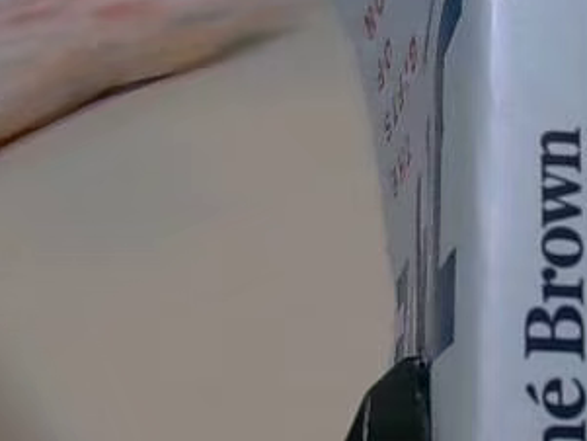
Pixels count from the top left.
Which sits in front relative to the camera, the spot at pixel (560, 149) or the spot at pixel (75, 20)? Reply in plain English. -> The spot at pixel (560, 149), I think.
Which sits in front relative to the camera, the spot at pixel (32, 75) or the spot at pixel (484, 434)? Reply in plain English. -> The spot at pixel (484, 434), I think.
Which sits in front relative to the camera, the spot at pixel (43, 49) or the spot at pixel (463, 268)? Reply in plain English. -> The spot at pixel (463, 268), I think.
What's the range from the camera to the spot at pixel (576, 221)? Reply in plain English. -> Around 0.063 m.
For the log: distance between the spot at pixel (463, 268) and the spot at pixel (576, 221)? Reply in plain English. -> About 0.010 m.
